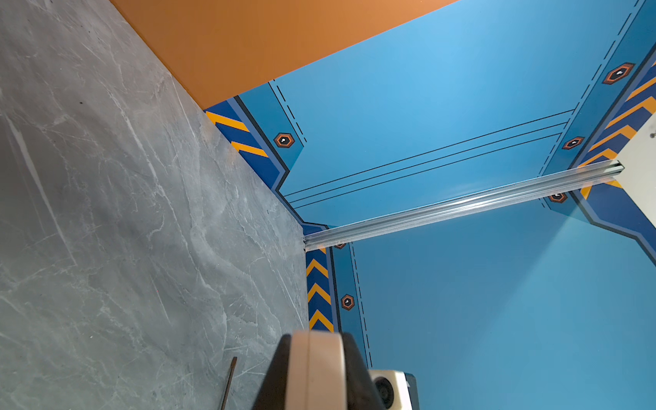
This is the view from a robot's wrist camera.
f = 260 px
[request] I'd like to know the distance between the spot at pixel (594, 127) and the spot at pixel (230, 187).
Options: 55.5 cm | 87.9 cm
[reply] 87.9 cm
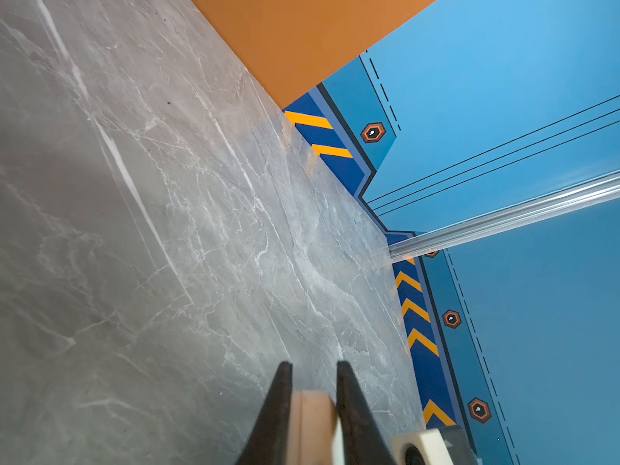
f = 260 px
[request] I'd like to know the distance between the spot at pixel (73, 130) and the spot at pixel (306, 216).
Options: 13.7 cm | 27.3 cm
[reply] 27.3 cm
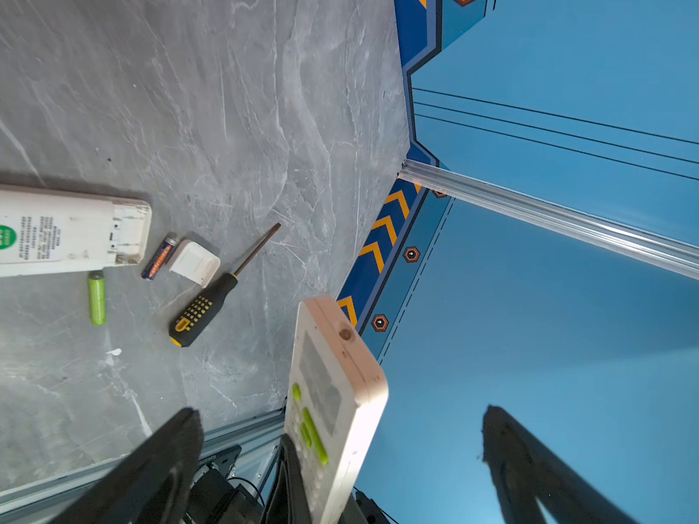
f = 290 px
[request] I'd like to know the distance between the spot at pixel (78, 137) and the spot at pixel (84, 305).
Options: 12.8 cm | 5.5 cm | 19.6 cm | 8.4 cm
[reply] 12.8 cm
